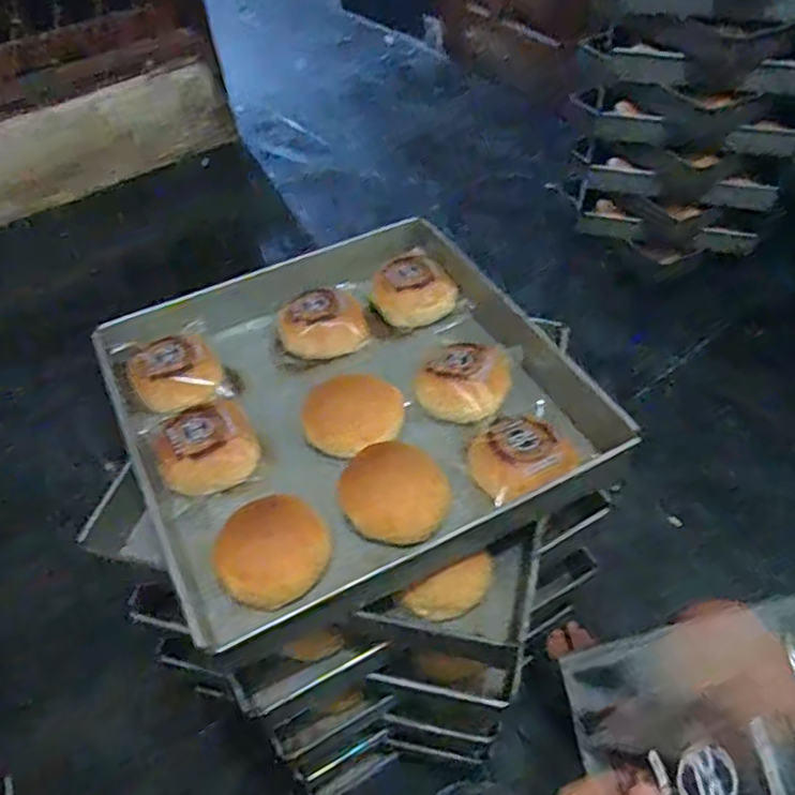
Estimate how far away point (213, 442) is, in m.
0.63
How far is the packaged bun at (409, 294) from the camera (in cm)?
78.7
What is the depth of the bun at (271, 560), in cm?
56.7
